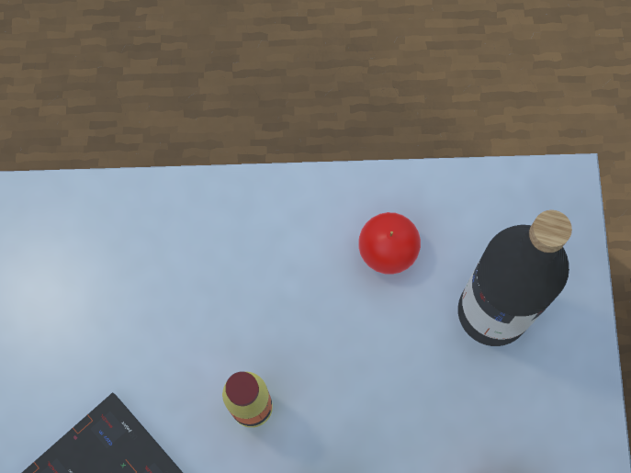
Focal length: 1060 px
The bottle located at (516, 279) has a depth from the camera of 0.90 metres.
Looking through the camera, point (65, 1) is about 1.93 metres away.
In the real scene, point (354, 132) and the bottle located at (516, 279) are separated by 0.98 metres, point to point.
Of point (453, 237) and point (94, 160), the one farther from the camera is point (94, 160).
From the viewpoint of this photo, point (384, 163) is 1.16 metres away.
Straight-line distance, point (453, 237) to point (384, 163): 0.11 metres.
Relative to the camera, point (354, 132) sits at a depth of 1.85 metres.
